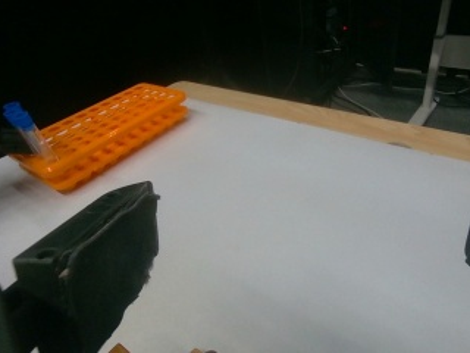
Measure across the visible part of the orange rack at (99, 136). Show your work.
Actual size ≈ 24.4 cm
Opposite edges: (34, 175), (169, 88)
Size in the image = √((169 − 34)² + (175 − 88)²) = 161 px
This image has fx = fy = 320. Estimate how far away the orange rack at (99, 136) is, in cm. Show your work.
Depth = focal length × actual size ÷ size in the image = 320 × 24.4 ÷ 161 = 48.5 cm
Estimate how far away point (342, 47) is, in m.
1.950
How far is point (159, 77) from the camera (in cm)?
144.7
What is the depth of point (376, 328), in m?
0.248
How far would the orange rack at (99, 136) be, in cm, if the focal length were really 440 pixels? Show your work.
Depth = focal length × actual size ÷ size in the image = 440 × 24.4 ÷ 161 = 66.7 cm
